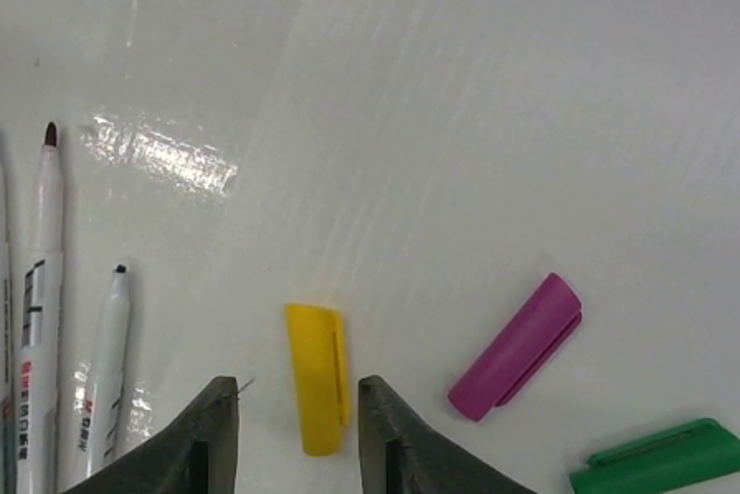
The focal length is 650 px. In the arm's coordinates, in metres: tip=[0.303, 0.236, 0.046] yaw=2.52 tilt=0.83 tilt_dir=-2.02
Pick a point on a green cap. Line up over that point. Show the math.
Green cap: at (699, 451)
Going straight down, the gripper lands at: (312, 373)
Gap right in the image ≈ 0.097 m
Gap up in the image ≈ -0.018 m
Image right, in the arm's axes = (cos(yaw), sin(yaw)) = (cos(2.52), sin(2.52)) = (-0.813, 0.582)
Image up, in the arm's axes = (-sin(yaw), cos(yaw)) = (-0.582, -0.813)
Move = gap right × image right + gap up × image up = 0.097 × (-0.813, 0.582) + (-0.018) × (-0.582, -0.813) = (-0.068, 0.071) m
Target = tip + move = (0.303, 0.236) + (-0.068, 0.071) = (0.235, 0.307) m
Length of the move = √((-0.068)² + 0.071²) = 0.098 m
Lined up already (within 0.02 m)? 0.098 ≥ 0.02, so no
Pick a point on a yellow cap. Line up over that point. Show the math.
Yellow cap: at (314, 327)
Going straight down, the gripper lands at: (312, 373)
Gap right in the image ≈ 0.000 m
Gap up in the image ≈ 0.011 m
Image right, in the arm's axes = (cos(yaw), sin(yaw)) = (cos(2.52), sin(2.52)) = (-0.813, 0.582)
Image up, in the arm's axes = (-sin(yaw), cos(yaw)) = (-0.582, -0.813)
Move = gap right × image right + gap up × image up = 0.000 × (-0.813, 0.582) + 0.011 × (-0.582, -0.813) = (-0.006, -0.009) m
Target = tip + move = (0.303, 0.236) + (-0.006, -0.009) = (0.297, 0.227) m
Length of the move = √((-0.006)² + (-0.009)²) = 0.011 m
Lined up already (within 0.02 m)? 0.011 < 0.02, so yes
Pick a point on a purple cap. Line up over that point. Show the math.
Purple cap: at (549, 316)
Going straight down, the gripper lands at: (312, 373)
Gap right in the image ≈ 0.059 m
Gap up in the image ≈ 0.015 m
Image right, in the arm's axes = (cos(yaw), sin(yaw)) = (cos(2.52), sin(2.52)) = (-0.813, 0.582)
Image up, in the arm's axes = (-sin(yaw), cos(yaw)) = (-0.582, -0.813)
Move = gap right × image right + gap up × image up = 0.059 × (-0.813, 0.582) + 0.015 × (-0.582, -0.813) = (-0.057, 0.022) m
Target = tip + move = (0.303, 0.236) + (-0.057, 0.022) = (0.246, 0.258) m
Length of the move = √((-0.057)² + 0.022²) = 0.061 m
Lined up already (within 0.02 m)? 0.061 ≥ 0.02, so no
